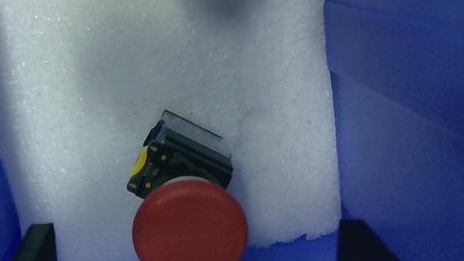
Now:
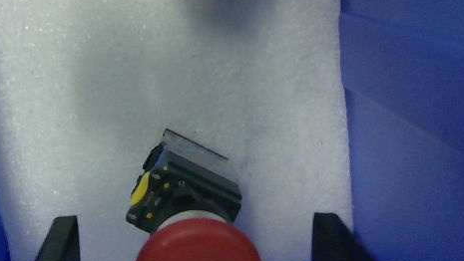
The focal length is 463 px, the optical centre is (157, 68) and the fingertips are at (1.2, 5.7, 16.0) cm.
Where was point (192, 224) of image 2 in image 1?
[184, 185]
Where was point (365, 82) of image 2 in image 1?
[350, 65]
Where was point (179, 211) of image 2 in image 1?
[173, 177]
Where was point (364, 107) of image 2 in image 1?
[349, 88]
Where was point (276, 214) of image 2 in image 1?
[268, 190]
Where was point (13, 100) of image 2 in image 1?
[23, 84]
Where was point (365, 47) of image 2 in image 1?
[347, 31]
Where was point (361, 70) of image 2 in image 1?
[346, 54]
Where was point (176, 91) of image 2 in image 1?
[173, 75]
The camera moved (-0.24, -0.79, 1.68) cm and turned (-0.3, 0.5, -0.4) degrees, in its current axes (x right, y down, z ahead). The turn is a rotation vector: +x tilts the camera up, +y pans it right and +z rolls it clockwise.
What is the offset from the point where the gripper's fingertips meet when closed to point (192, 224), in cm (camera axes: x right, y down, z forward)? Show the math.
Same point in image 1: (184, 185)
Lens distortion: small
Without the rotation = (184, 185) rotated by (0.3, -0.5, 0.4) degrees = (179, 183)
Parallax in y = 183 - 224 = -41 px
Pixels from centre = 183 - 68 = 115 px
Depth = (focal length · move down - pixels from centre · move ahead) / parallax = (463 · (-0.79) - 115 · 1.68) / (-41) = (-365.77 - 193.2) / (-41) = -558.97 / (-41) = 13.6 cm
Right of the camera = (x - centre x) · depth / focal length = (192 - 157) · 13.6 / 463 = 1.0 cm
Down from the camera = (y - centre y) · depth / focal length = (224 - 68) · 13.6 / 463 = 4.6 cm
Offset = (right, down, depth) - fingertips = (1.0, 4.6, 13.6) - (1.2, 5.7, 16.0) = (-0.2, -1.1, -2.4) cm
Is that point where the fingertips would close? maybe
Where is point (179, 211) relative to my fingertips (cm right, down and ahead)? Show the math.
Same point in image 1: (173, 177)
Lens distortion: small
Without the rotation = (173, 177) rotated by (0.3, -0.5, 0.4) degrees = (168, 175)
Parallax in y = 175 - 211 = -36 px
Pixels from centre = 175 - 68 = 107 px
Depth = (focal length · move down - pixels from centre · move ahead) / parallax = (463 · (-0.79) - 107 · 1.68) / (-36) = (-365.77 - 179.76) / (-36) = -545.53 / (-36) = 15.2 cm
Right of the camera = (x - centre x) · depth / focal length = (179 - 157) · 15.2 / 463 = 0.7 cm
Down from the camera = (y - centre y) · depth / focal length = (211 - 68) · 15.2 / 463 = 4.7 cm
Offset = (right, down, depth) - fingertips = (0.7, 4.7, 15.2) - (1.2, 5.7, 16.0) = (-0.5, -1.0, -0.8) cm
Is that point where the fingertips would close? maybe
